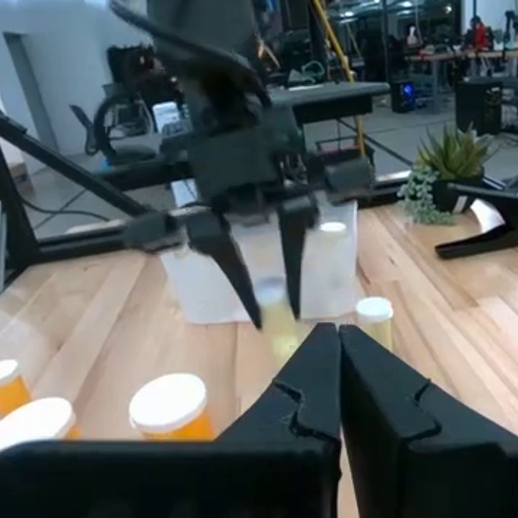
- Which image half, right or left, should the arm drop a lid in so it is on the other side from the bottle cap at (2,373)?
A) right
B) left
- A)
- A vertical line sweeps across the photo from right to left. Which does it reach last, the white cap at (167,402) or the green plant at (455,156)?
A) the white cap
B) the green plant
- A)
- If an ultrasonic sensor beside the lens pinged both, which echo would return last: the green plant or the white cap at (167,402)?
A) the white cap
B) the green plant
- B)
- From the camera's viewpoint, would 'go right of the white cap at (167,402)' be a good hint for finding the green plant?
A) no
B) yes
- B)
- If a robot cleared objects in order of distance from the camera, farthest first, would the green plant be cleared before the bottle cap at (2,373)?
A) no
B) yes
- B)
